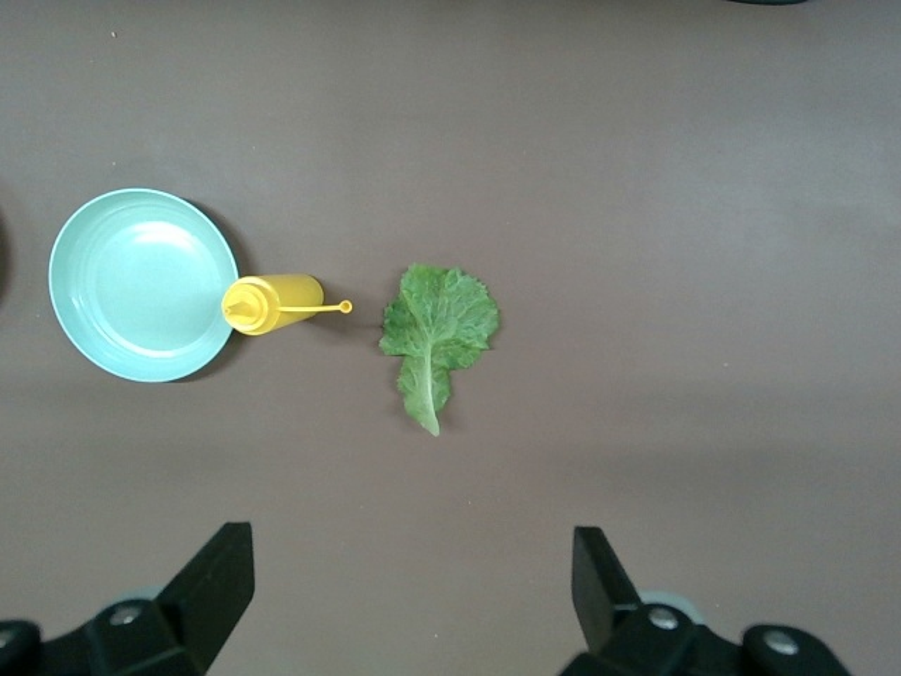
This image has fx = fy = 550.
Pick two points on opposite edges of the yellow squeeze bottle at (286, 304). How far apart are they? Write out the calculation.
Physical span ≈ 4.3 cm
Opposite edges: (279, 275), (291, 323)
Span in the image = √((291 − 279)² + (323 − 275)²) = 49 px
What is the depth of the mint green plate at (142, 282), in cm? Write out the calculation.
Physical span ≈ 19.8 cm
Opposite edges: (129, 378), (154, 190)
Span in the image = √((154 − 129)² + (378 − 190)²) = 190 px
Distance = focal length × physical span ÷ span in the image = 550 × 19.8 ÷ 190 = 57.3 cm
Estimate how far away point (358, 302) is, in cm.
57.9
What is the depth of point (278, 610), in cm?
63.4
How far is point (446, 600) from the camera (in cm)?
62.6
